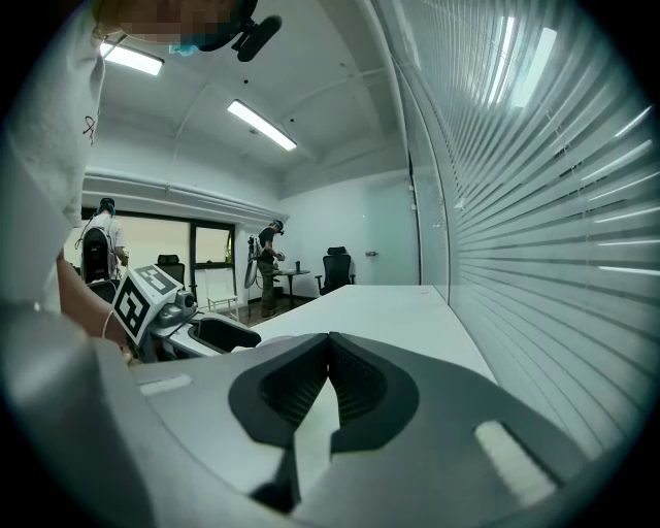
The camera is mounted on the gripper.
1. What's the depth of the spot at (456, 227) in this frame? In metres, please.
I'd estimate 0.479 m.
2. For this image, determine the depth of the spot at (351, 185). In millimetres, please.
That's 2935 mm.
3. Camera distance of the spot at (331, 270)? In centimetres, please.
It's about 285.5 cm away.
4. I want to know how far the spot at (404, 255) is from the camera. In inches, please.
Close to 97.0 in.
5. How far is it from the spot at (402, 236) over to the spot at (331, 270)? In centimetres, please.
The distance is about 137.6 cm.
